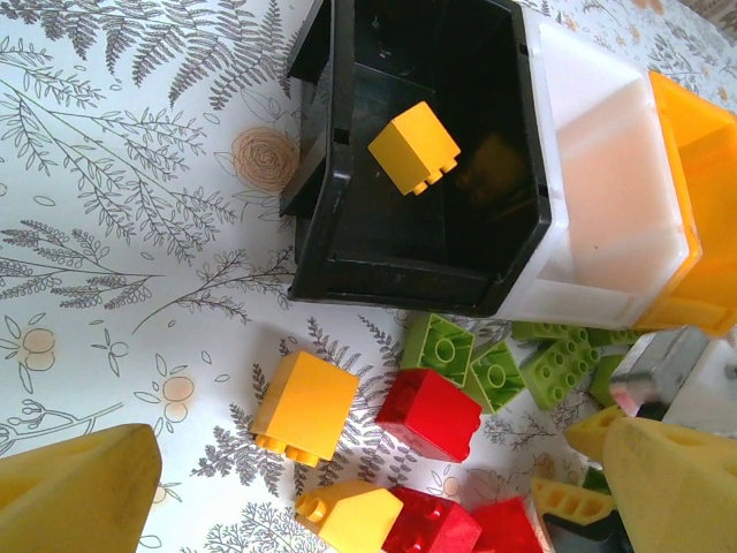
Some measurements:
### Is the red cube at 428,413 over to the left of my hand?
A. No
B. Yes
A.

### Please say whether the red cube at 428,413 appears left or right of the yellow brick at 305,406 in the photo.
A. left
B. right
B.

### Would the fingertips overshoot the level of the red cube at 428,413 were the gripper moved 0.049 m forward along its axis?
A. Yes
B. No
B.

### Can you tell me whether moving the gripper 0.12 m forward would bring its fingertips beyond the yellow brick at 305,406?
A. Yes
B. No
A.

